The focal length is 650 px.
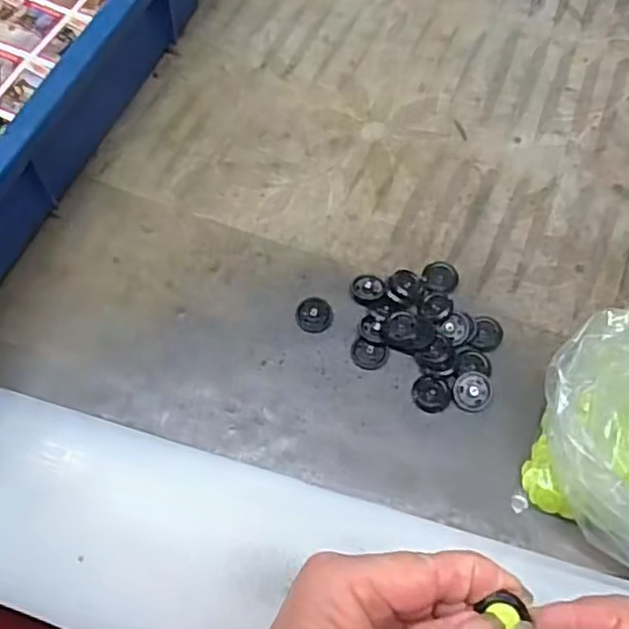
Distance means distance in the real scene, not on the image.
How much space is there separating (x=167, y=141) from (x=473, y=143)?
0.639 feet

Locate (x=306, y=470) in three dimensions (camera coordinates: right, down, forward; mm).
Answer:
(-4, 78, 327)

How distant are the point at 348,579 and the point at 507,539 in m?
0.123

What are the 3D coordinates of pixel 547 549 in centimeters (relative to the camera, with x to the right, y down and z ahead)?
(11.2, 11.3, 31.3)

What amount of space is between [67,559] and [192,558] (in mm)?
57

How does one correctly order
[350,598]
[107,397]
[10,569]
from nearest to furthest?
[350,598], [10,569], [107,397]

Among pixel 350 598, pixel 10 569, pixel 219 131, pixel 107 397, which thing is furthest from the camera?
pixel 219 131

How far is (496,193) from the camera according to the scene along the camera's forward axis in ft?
1.306

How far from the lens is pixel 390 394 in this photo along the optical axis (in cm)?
34.6

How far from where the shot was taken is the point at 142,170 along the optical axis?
1.326 feet

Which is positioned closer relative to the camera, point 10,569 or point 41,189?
point 10,569

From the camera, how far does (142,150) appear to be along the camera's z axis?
16.23 inches

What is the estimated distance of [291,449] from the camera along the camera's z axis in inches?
13.12

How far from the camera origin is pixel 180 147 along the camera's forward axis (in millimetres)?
414

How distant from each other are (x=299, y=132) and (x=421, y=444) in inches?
8.36

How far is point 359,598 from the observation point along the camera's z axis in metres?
0.220

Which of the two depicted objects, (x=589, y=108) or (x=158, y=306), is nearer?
(x=158, y=306)

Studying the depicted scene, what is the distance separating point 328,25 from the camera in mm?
455

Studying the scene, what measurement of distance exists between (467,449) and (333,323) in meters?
0.097

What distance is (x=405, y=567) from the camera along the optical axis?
230mm

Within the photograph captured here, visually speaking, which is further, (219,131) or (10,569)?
(219,131)

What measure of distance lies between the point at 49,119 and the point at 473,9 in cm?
30.2

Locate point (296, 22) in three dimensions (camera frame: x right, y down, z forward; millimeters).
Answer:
(-13, -204, 455)
